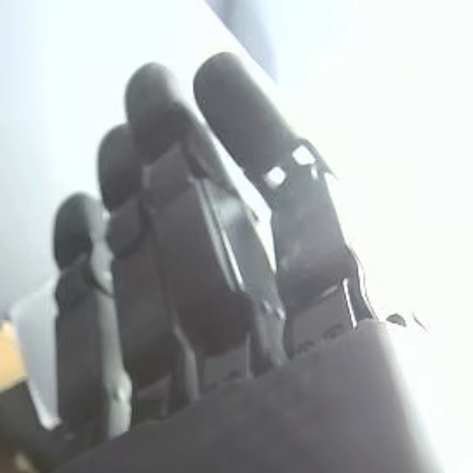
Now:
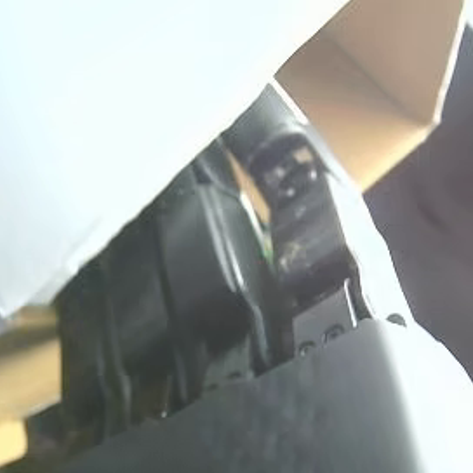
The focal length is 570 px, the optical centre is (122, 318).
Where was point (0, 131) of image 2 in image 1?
[5, 209]
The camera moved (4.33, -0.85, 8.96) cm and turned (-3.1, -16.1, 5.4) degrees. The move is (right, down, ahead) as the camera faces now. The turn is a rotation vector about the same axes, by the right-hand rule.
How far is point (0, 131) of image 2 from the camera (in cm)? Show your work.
Same point in image 1: (5, 209)
Lens distortion: small
Corrected for the turn = (5, 209) rotated by (3.1, 16.1, -5.4) degrees = (155, 183)
Shift in x = 155 - 0 = 155 px
Pixels from centre = 155 - 122 = 33 px
Depth = (focal length * move right - pixels from centre * move ahead) / shift = (570 * 4.33 - 33 * 8.96) / 155 = (2468.1 - 295.68) / 155 = 2172.42 / 155 = 14.0 cm
